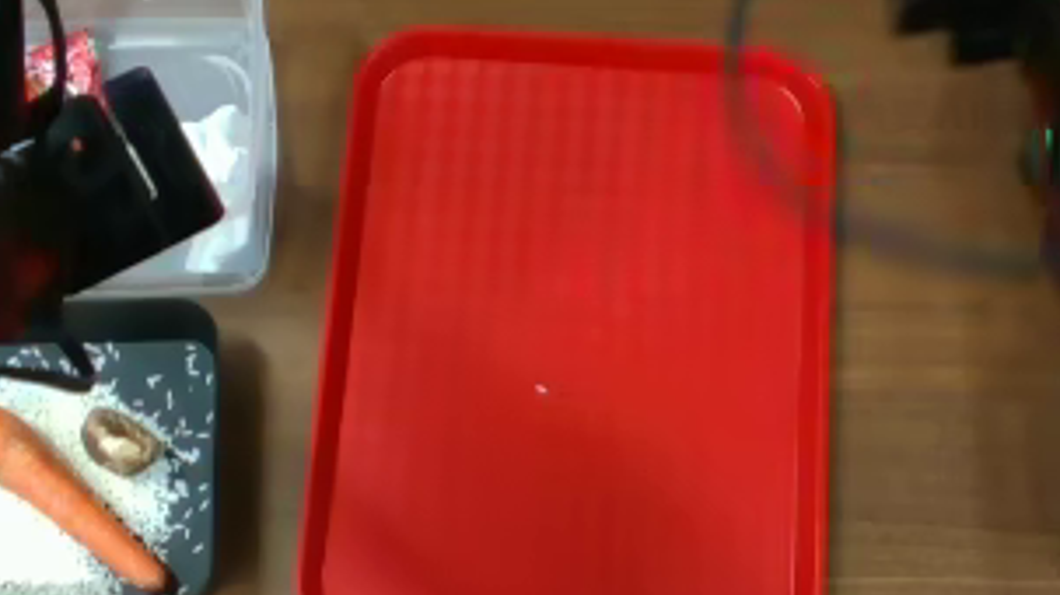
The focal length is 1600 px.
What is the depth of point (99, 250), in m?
0.625
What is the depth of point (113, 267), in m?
0.627
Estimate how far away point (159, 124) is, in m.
0.632
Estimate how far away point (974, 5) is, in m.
0.654
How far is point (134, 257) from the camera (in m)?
0.626
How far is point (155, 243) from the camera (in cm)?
62.5
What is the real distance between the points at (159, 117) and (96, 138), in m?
0.033
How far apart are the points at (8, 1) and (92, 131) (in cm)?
10.1
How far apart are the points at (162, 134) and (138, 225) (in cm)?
4.0
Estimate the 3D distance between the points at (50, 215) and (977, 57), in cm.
38.3
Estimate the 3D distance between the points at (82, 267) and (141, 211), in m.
0.033
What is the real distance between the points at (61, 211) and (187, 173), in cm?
6.5
